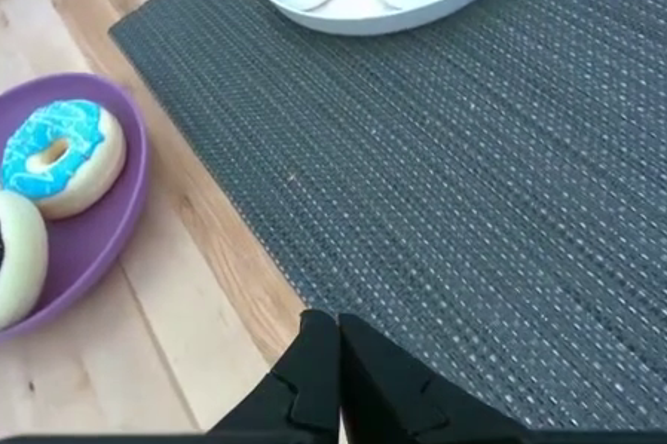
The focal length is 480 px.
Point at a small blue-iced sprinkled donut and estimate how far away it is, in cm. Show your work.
Pixel: (66, 150)
Endpoints: (34, 200), (99, 104)
Apparent span = √((99 - 34)² + (200 - 104)²) = 116 px
True span ≈ 7.3 cm
Distance = focal length · true span / apparent span = 480 · 7.3 / 116 = 30.2 cm
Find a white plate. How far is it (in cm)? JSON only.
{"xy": [355, 14], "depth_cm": 30.5}
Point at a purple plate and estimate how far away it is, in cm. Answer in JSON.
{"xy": [88, 236], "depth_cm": 29.5}
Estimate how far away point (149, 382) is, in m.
0.249
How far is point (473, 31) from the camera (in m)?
0.284
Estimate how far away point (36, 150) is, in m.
0.305
